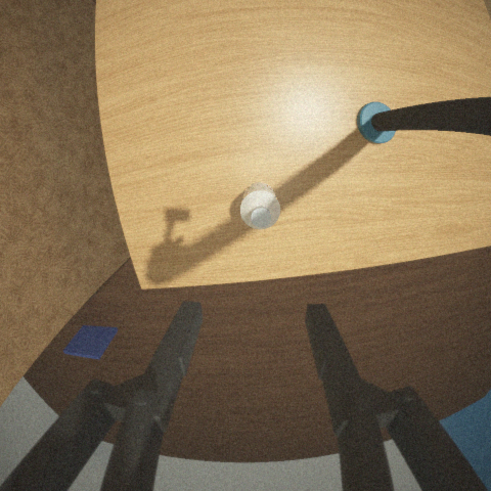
I can touch the point at <228, 142> with my fingertips by moving 55 millimetres to the left, 96 millimetres up and 411 millimetres forward.
I can touch the point at <259, 125> with my fingertips by moving 6 millimetres to the right, 131 millimetres up and 410 millimetres forward.
The distance separating the bottle from the fingertips is 286 millimetres.
